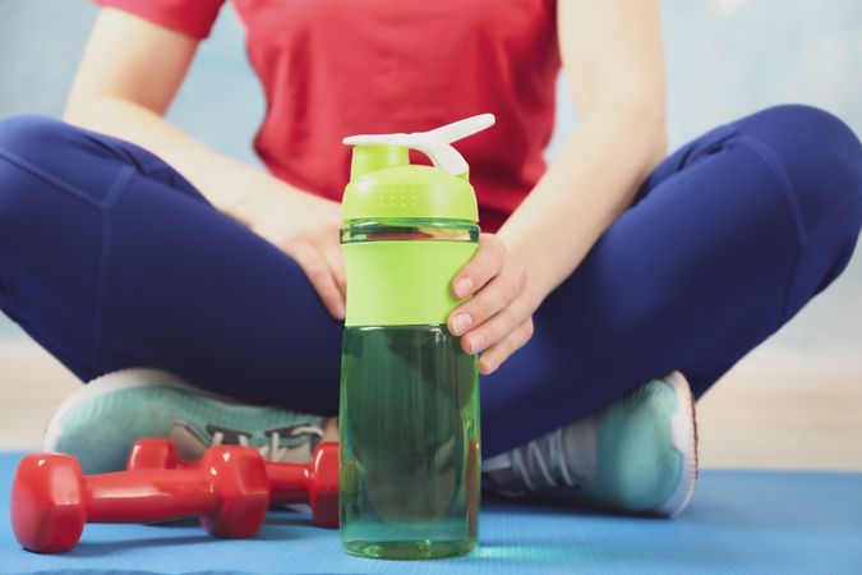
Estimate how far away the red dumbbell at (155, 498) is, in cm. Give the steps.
Endpoints: (9, 504), (270, 496)
Actual span: about 15.4 cm
Apparent span = sqrt((270 - 9)^2 + (504 - 496)^2) = 261 px
Focal length: about 2030 px
Distance from the camera = focal length * actual span / apparent span = 2030 * 15.4 / 261 = 119.8 cm
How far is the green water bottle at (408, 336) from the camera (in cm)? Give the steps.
Endpoints: (419, 132), (405, 560)
Actual span: about 23.8 cm
Apparent span = sqrt((419 - 405)^2 + (560 - 132)^2) = 428 px
Distance from the camera = focal length * actual span / apparent span = 2030 * 23.8 / 428 = 112.9 cm
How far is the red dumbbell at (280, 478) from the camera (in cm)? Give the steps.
Endpoints: (127, 467), (338, 470)
Actual span: about 13.3 cm
Apparent span = sqrt((338 - 127)^2 + (470 - 467)^2) = 211 px
Distance from the camera = focal length * actual span / apparent span = 2030 * 13.3 / 211 = 128.0 cm
